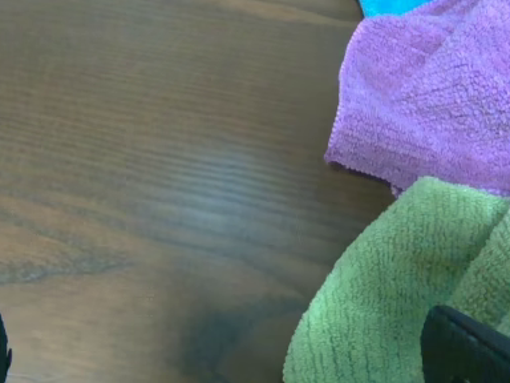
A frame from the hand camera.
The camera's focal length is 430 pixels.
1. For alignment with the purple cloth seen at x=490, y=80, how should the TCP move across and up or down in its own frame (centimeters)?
right by 12.2 centimeters, up by 3.5 centimeters
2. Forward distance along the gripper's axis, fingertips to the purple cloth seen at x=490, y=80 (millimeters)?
116 millimeters
